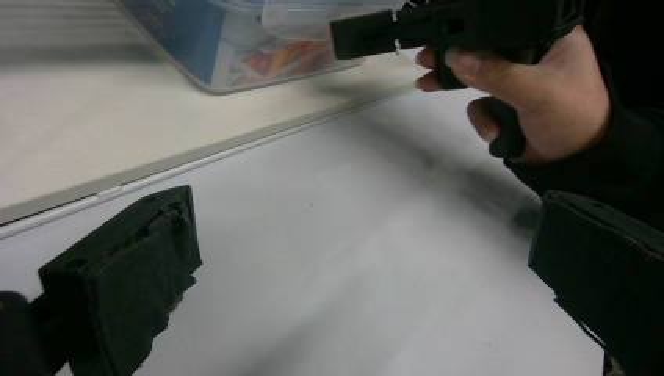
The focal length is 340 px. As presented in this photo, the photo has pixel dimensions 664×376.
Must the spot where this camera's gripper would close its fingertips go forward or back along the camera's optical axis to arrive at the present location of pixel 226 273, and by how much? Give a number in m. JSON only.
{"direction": "forward", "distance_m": 0.042}

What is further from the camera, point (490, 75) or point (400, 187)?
point (400, 187)

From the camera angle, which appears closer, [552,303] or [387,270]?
[387,270]

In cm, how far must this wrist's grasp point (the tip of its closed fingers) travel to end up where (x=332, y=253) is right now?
7.9

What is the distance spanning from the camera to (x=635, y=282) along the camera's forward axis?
0.208 ft

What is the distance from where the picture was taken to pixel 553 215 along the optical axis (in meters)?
0.080

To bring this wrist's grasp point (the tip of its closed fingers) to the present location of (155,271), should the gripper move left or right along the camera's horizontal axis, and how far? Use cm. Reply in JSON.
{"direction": "left", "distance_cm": 4.7}

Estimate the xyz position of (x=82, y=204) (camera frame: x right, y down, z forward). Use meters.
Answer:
(-0.107, 0.007, 0.145)

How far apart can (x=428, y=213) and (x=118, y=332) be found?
213mm

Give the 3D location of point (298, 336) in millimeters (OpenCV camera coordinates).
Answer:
(-15, 65, 150)

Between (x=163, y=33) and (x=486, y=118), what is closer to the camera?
(x=163, y=33)

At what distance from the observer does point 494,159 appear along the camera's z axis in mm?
345

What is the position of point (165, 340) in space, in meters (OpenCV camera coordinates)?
(-0.064, 0.058, 0.128)

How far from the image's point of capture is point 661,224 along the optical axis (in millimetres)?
215

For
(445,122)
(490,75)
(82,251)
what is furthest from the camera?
(445,122)

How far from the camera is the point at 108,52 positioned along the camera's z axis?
19.4cm

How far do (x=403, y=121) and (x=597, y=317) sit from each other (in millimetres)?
262

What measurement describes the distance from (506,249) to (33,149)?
0.288 meters

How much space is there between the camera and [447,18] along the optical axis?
0.180 m

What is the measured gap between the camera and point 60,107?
0.158m

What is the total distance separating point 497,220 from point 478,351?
0.406ft

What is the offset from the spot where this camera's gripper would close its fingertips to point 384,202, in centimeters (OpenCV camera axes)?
(2.6, 0.2, 11.8)

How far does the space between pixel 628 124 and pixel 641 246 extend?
0.639 feet

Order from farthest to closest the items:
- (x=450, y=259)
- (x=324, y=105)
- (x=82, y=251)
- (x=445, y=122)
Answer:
1. (x=445, y=122)
2. (x=324, y=105)
3. (x=450, y=259)
4. (x=82, y=251)

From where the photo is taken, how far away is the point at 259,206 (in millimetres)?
187

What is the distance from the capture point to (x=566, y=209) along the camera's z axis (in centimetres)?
7.7

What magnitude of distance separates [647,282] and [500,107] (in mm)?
192
